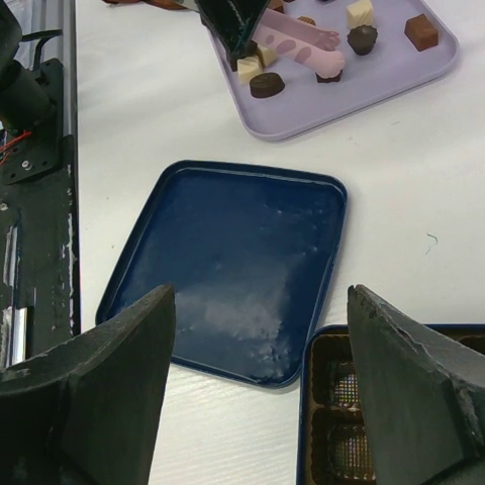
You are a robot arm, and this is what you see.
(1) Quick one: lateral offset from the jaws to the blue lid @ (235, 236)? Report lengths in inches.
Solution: Left: 1 in.
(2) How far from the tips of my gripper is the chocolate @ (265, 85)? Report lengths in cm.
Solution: ~35 cm.
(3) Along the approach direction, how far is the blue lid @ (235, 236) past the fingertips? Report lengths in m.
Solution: ~0.17 m.
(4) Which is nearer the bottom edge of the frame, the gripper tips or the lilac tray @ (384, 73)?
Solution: The gripper tips.
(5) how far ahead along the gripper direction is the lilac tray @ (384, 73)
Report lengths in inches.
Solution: ~13 in.
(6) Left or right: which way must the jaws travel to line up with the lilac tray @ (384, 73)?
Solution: Right.
